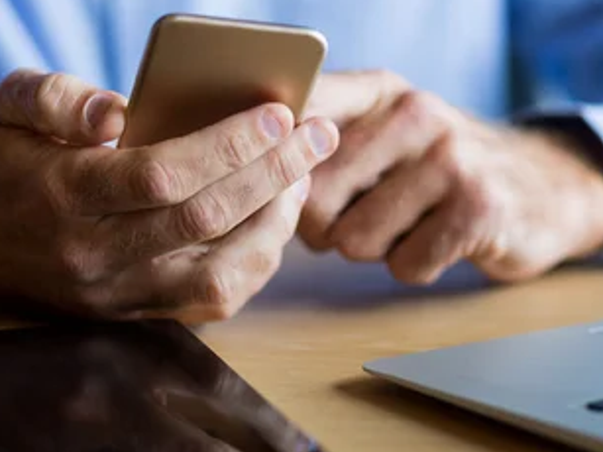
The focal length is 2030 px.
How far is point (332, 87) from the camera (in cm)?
88.1
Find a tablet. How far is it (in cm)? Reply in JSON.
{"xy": [18, 433], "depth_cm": 62.2}
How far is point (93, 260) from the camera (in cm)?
78.0
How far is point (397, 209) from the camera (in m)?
0.89
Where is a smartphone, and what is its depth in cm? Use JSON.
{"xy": [217, 73], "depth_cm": 73.1}
